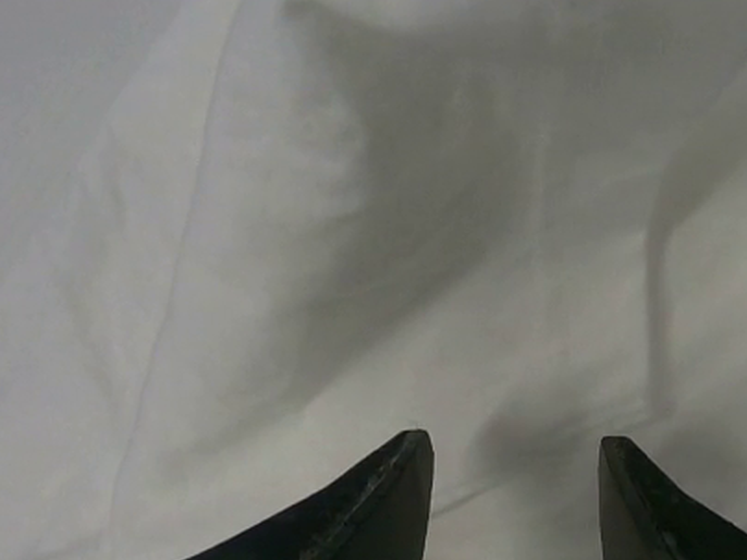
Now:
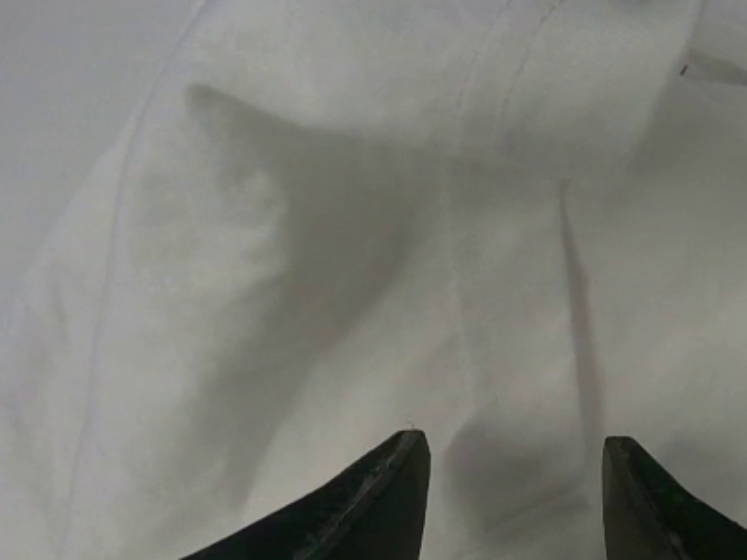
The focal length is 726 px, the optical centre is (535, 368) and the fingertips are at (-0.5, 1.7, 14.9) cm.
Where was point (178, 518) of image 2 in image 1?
[246, 420]
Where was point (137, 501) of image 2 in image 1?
[209, 404]
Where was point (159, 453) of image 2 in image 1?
[233, 365]
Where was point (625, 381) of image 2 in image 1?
[693, 336]
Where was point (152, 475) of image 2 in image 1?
[224, 383]
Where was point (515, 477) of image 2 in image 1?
[576, 423]
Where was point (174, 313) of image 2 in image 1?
[252, 234]
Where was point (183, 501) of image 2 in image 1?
[252, 407]
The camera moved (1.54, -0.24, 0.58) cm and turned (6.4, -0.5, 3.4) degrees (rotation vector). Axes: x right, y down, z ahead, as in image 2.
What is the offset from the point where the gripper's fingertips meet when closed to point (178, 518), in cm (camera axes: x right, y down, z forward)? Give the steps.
Same point in image 1: (246, 420)
Lens distortion: small
With the camera's turn undone = (246, 420) rotated by (-6.4, 0.5, -3.4) degrees = (255, 519)
Shift in x = 255 − 178 = 77 px
Pixels from centre = 255 − 535 = -280 px
Depth = (focal length × move right − pixels from centre × move ahead) ÷ shift = (726 × 1.54 − (-280) × 0.58) ÷ 77 = (1118.04 − (-162.4)) ÷ 77 = 1280.44 ÷ 77 = 16.6 cm
Right of the camera ≈ -8.3 cm
Down from the camera ≈ 3.5 cm
Offset = (right, down, depth) − fingertips = (-8.3, 3.5, 16.6) − (-0.5, 1.7, 14.9) = (-7.8, 1.8, 1.7) cm
Would the fingertips close on that exact spot? no
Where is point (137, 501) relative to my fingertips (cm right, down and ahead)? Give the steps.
Same point in image 1: (209, 404)
Lens distortion: small
With the camera's turn undone = (209, 404) rotated by (-6.4, 0.5, -3.4) degrees = (217, 505)
Shift in x = 217 − 137 = 80 px
Pixels from centre = 217 − 535 = -318 px
Depth = (focal length × move right − pixels from centre × move ahead) ÷ shift = (726 × 1.54 − (-318) × 0.58) ÷ 80 = (1118.04 − (-184.44)) ÷ 80 = 1302.48 ÷ 80 = 16.3 cm
Right of the camera = (x − centre x) × depth ÷ focal length = (137 − 535) × 16.3 ÷ 726 = -8.9 cm
Down from the camera = (y − centre y) × depth ÷ focal length = (501 − 368) × 16.3 ÷ 726 = 3.0 cm
Offset = (right, down, depth) − fingertips = (-8.9, 3.0, 16.3) − (-0.5, 1.7, 14.9) = (-8.4, 1.3, 1.4) cm
Would the fingertips close on that exact spot? no
